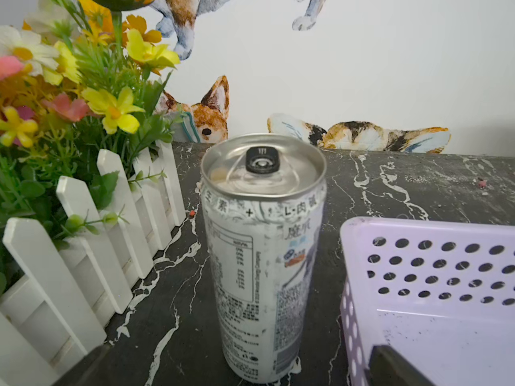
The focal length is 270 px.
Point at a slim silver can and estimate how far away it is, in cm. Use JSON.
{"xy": [262, 192], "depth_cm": 10.2}
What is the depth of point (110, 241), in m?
0.207
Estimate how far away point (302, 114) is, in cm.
45.4
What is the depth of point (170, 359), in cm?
19.8
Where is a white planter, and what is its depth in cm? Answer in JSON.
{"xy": [9, 346], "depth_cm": 13.7}
